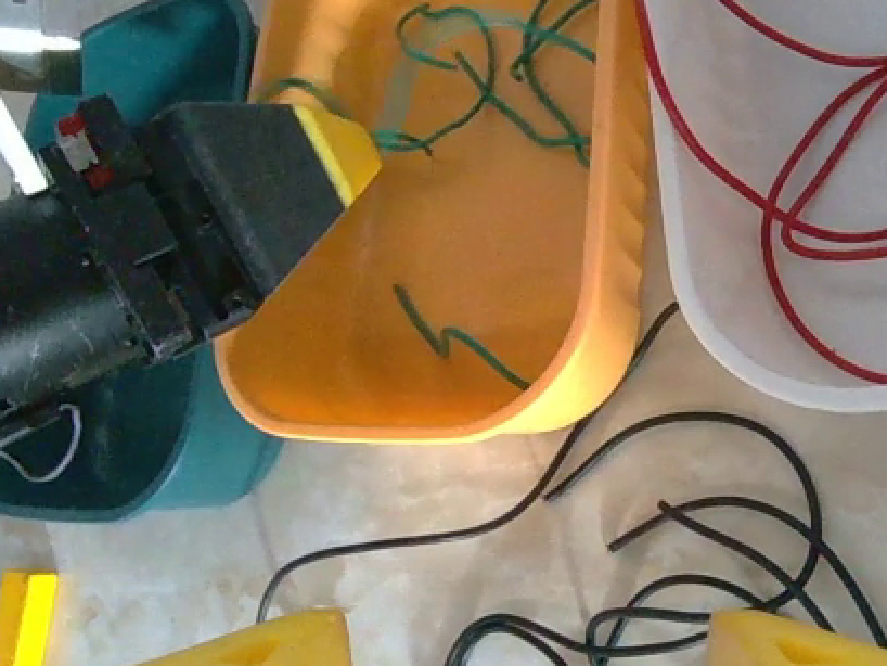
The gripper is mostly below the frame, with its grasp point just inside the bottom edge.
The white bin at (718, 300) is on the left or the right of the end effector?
Easy: right.
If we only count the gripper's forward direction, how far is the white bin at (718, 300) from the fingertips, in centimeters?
Roughly 15.3 centimeters ahead of the tips.
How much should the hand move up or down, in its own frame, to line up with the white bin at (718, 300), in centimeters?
It's 2.5 centimeters down.
